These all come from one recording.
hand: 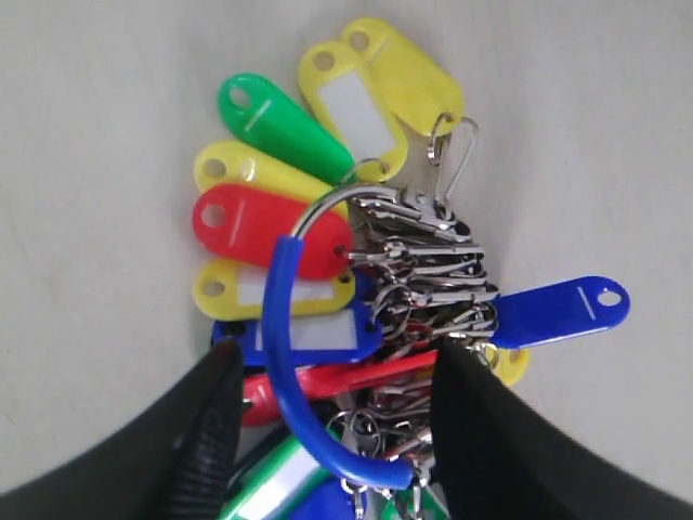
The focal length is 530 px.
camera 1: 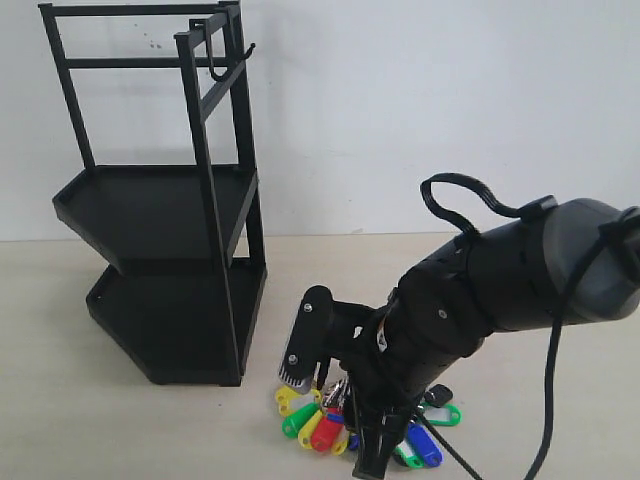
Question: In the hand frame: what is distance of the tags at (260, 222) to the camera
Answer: Approx. 15.5 centimetres

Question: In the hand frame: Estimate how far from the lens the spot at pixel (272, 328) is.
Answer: Approx. 13.1 centimetres

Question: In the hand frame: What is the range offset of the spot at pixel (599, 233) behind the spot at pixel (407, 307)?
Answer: Approx. 4.7 centimetres

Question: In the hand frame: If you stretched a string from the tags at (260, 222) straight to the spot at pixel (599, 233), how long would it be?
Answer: Approx. 13.8 centimetres

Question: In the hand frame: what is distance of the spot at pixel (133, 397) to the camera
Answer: Approx. 15.6 centimetres

